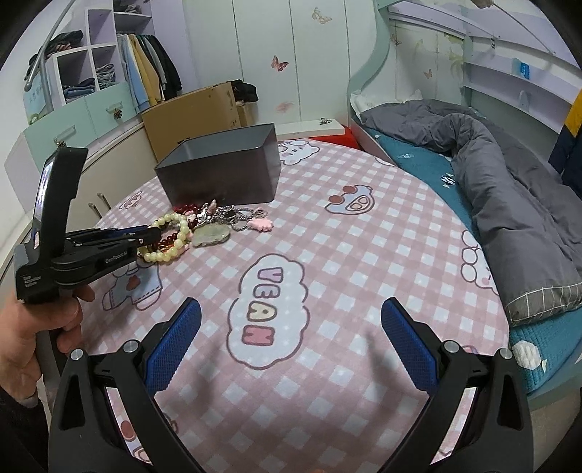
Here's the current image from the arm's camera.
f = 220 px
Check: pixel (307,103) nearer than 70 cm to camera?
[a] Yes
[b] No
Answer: b
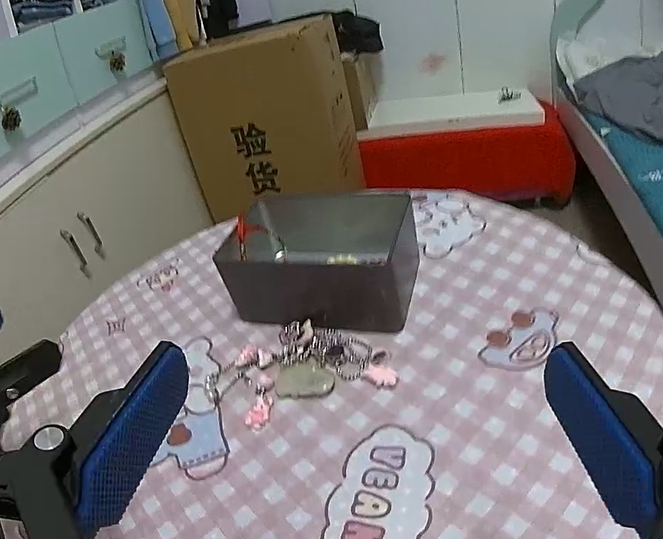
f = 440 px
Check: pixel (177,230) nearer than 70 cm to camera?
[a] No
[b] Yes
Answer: a
